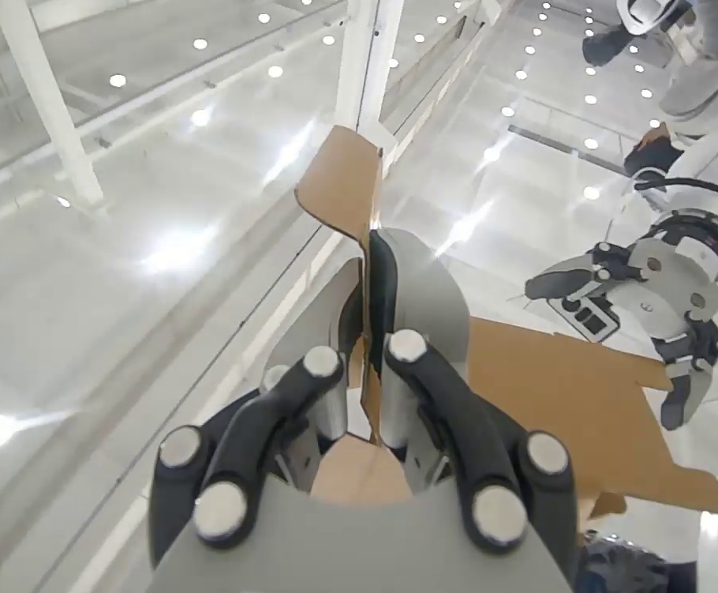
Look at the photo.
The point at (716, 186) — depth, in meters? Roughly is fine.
About 0.30m from the camera.
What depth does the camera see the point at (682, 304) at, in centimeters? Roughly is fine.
Around 28cm.
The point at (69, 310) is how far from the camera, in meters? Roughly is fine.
It's 3.22m away.
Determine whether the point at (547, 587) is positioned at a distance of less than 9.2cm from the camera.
Yes
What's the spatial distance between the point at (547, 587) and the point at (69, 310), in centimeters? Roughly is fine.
408cm
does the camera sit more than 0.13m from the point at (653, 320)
Yes
